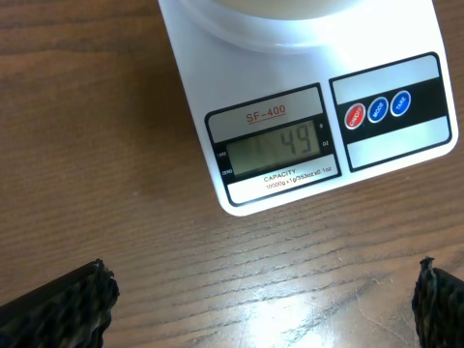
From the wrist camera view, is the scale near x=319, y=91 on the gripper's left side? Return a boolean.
false

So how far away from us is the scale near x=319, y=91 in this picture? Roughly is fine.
approximately 18 cm

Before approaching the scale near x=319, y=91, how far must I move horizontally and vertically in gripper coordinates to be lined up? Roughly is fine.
right by 3 cm and up by 4 cm

